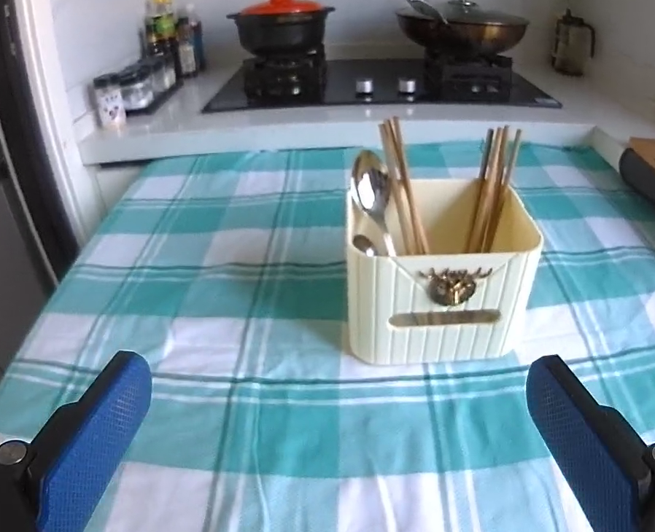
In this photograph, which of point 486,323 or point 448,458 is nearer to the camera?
point 448,458

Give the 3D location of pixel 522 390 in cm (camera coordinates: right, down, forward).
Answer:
(17.2, 11.4, 36.6)

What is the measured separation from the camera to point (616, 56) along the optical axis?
2.915 feet

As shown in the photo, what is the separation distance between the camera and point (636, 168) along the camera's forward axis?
60.2 centimetres

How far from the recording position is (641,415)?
32.1cm

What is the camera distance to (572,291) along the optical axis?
45.7 cm

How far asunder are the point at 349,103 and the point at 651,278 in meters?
0.62

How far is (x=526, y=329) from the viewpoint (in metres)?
0.42

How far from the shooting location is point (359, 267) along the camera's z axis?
0.34 metres

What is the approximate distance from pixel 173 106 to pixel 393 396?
0.80 meters

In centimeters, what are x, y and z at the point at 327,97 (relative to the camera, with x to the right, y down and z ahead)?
(-0.2, -34.2, 87.1)

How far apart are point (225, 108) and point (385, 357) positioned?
65.3 cm

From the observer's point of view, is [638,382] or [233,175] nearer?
[638,382]

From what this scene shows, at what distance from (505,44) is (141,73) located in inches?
31.53

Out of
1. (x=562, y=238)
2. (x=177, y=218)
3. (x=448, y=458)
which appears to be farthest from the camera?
(x=177, y=218)

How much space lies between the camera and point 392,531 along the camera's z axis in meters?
0.28

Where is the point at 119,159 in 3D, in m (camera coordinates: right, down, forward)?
(-0.410, -0.202, 0.804)

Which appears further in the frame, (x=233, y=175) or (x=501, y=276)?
(x=233, y=175)

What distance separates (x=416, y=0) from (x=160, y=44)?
0.73 metres

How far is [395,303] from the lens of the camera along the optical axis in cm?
35.9

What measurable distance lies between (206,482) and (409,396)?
184 mm

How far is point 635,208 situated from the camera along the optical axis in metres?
0.59

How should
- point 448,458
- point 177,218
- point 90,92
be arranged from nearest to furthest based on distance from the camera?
point 448,458
point 177,218
point 90,92
